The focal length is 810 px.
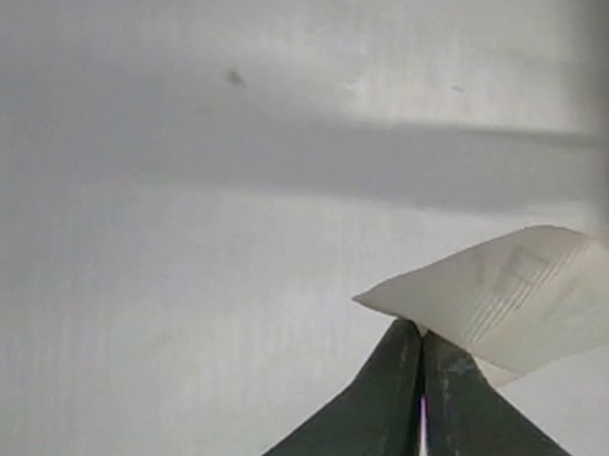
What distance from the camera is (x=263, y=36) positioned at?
0.862 ft

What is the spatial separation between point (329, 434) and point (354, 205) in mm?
193

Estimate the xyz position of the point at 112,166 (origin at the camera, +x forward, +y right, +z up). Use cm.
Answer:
(26.8, -6.0, 1.9)

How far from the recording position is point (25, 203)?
0.879 feet

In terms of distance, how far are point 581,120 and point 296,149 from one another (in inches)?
4.03

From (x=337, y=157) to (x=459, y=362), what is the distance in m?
0.166

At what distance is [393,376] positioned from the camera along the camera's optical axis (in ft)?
0.360

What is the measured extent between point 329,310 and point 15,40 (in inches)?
5.16

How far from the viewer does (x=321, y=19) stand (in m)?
0.263

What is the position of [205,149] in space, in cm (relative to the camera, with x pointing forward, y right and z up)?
(27.0, -3.2, 2.5)

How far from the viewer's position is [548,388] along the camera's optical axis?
1.022 ft

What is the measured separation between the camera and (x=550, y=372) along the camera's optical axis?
30.9 cm

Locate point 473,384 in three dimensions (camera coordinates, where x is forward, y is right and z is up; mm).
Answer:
(105, 22, -21)

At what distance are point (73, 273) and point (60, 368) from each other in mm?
34

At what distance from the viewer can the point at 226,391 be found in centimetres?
29.4

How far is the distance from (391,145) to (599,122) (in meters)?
0.078

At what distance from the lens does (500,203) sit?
288 mm

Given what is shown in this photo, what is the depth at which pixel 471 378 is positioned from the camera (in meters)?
0.108
